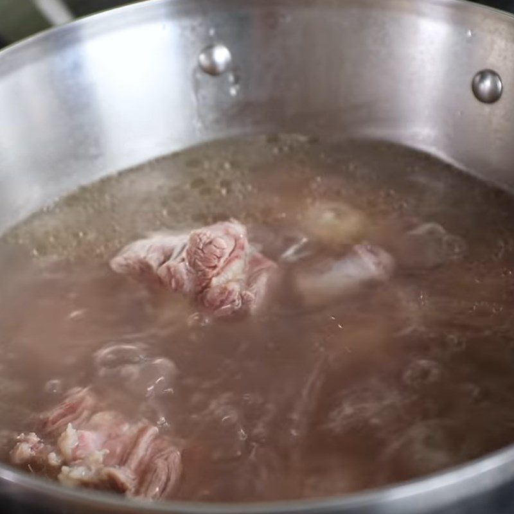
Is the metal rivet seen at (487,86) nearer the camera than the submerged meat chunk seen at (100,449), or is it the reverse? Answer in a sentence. The submerged meat chunk is the nearer one.
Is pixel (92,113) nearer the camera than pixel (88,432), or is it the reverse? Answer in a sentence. Pixel (88,432) is the nearer one.
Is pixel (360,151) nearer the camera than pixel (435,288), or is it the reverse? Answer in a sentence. Pixel (435,288) is the nearer one.
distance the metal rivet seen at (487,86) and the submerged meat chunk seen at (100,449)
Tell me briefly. Close to 292 millimeters.
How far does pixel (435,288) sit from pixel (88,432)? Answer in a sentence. It's about 184 millimeters.
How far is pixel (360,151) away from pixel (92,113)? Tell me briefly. 150 millimeters
